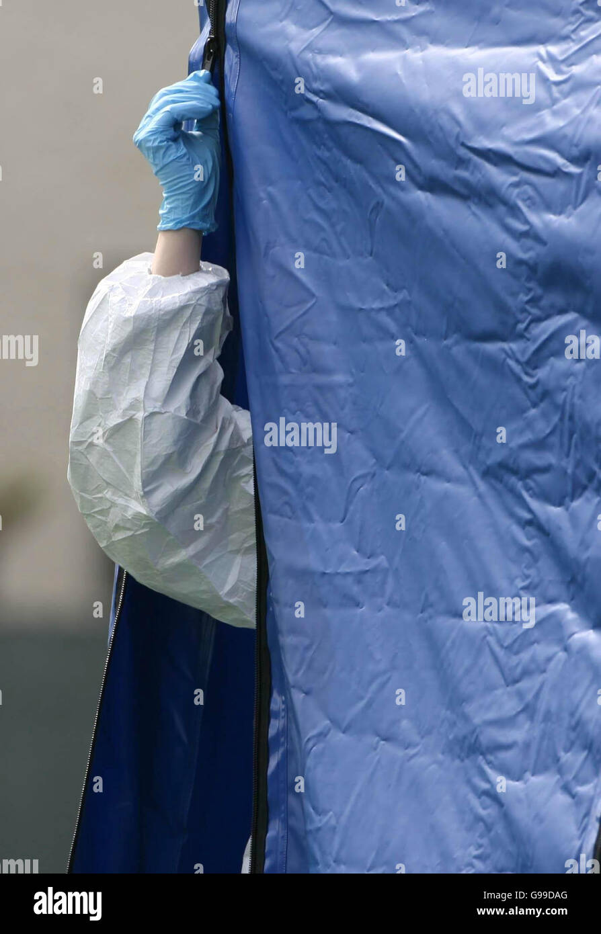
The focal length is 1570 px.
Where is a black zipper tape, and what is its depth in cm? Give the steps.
Pixel: (260, 698)
Edges: (254, 465), (260, 871)
Size in the image = √((260 − 254)² + (871 − 465)²) = 406 px
True size ≈ 31.7 cm
Distance from the camera = focal length × true size ÷ size in the image = 1570 × 31.7 ÷ 406 = 122.6 cm
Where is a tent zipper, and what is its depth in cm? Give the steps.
Pixel: (97, 716)
Edges: (69, 871), (126, 570)
Size in the image = √((126 − 69)² + (871 − 570)²) = 306 px
True size ≈ 27.0 cm
Distance from the camera = focal length × true size ÷ size in the image = 1570 × 27.0 ÷ 306 = 138.5 cm
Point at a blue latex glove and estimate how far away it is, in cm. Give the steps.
Pixel: (184, 151)
Edges: (182, 82), (188, 226)
Size in the image = √((188 − 182)² + (226 − 82)²) = 144 px
True size ≈ 11.4 cm
Distance from the camera = focal length × true size ÷ size in the image = 1570 × 11.4 ÷ 144 = 124.3 cm
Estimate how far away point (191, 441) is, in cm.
125.0
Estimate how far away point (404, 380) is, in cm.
113.1
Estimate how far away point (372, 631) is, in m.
1.15
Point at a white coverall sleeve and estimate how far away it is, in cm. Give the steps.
Pixel: (164, 438)
Edges: (133, 259), (194, 606)
Size in the image = √((194 − 133)² + (606 − 259)²) = 352 px
True size ≈ 28.3 cm
Distance from the camera = focal length × true size ÷ size in the image = 1570 × 28.3 ÷ 352 = 126.2 cm
